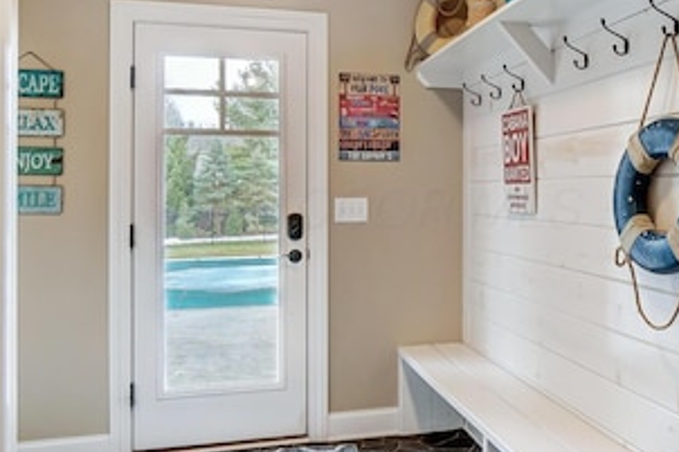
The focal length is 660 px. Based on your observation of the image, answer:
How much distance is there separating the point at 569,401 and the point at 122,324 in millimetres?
2036

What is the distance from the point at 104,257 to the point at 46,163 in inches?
19.1

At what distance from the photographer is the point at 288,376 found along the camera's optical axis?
10.9 feet

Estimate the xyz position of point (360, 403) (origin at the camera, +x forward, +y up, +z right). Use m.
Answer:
(3.37, -0.89, 0.13)

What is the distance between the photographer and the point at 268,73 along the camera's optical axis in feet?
10.7

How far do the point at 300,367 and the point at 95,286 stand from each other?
1007 millimetres

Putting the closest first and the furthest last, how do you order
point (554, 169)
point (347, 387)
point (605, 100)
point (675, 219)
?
point (675, 219)
point (605, 100)
point (554, 169)
point (347, 387)

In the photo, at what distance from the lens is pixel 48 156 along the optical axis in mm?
3138

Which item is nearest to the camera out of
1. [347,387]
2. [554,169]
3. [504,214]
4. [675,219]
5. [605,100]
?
[675,219]

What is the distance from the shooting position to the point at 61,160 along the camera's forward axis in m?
3.15

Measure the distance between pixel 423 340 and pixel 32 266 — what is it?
1841mm

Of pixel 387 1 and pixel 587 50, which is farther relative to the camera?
pixel 387 1

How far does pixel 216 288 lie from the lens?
10.7 feet

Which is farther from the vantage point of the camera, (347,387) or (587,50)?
(347,387)

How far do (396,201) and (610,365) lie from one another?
1599 millimetres

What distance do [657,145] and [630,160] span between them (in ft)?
0.35

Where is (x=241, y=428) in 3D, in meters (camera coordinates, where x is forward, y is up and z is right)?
(3.32, -0.98, -0.45)

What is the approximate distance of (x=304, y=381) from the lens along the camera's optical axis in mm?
3328

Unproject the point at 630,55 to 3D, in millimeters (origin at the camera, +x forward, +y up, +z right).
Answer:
(1816, 507, 863)

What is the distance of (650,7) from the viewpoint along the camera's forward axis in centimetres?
169

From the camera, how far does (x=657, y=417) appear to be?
169 centimetres

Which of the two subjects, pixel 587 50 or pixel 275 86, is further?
pixel 275 86

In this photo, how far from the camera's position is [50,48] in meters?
3.13
